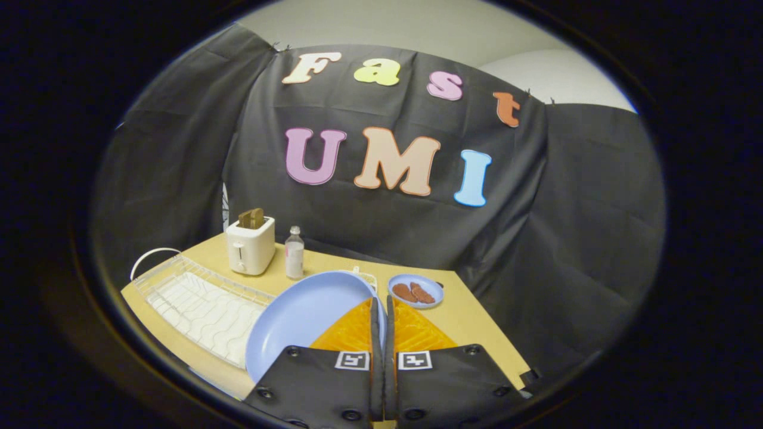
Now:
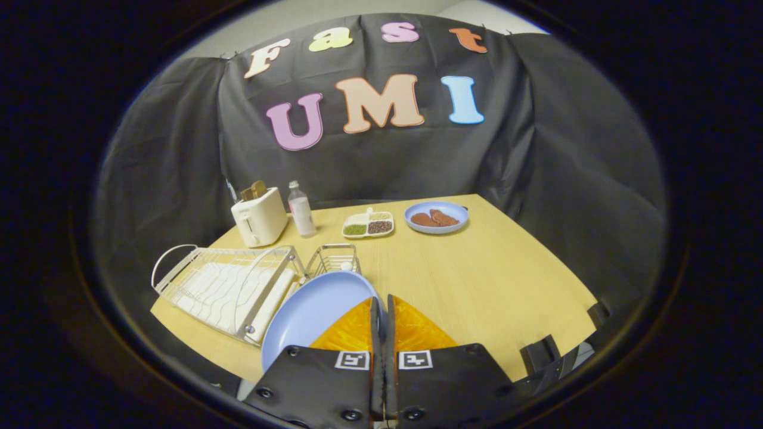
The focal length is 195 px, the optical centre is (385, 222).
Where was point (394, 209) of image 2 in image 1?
[379, 274]
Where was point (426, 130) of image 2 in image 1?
[429, 202]
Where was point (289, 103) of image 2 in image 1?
[312, 132]
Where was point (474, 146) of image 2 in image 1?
[467, 228]
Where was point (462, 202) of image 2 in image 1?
[440, 278]
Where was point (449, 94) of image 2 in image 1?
[463, 170]
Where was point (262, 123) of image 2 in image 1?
[278, 140]
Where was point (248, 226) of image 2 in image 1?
[239, 254]
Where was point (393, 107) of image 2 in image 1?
[407, 172]
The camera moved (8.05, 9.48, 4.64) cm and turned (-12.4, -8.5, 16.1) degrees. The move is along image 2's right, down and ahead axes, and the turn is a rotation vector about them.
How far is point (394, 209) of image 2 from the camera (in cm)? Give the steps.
Match in image 1: (379, 274)
Lens distortion: too large to triangulate
Estimated depth ≈ 66.9 cm
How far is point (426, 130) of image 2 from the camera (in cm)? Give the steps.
Match in image 1: (429, 202)
Lens distortion: too large to triangulate
Estimated depth ≈ 70.3 cm
